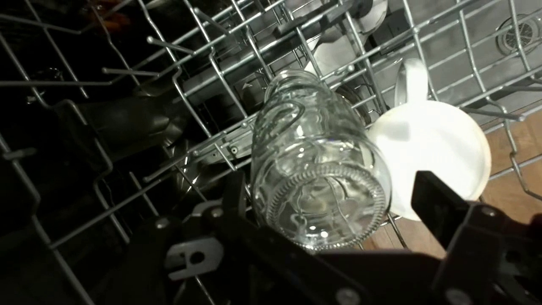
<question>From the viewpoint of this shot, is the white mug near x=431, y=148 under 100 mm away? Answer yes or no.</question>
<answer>no</answer>
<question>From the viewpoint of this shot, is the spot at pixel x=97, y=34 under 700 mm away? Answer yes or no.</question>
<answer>yes</answer>
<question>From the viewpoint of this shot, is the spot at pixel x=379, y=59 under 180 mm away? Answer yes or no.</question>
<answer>no</answer>
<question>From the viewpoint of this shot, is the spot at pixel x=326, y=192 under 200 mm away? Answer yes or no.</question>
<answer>yes</answer>
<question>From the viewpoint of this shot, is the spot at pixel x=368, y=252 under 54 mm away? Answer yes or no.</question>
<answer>no</answer>
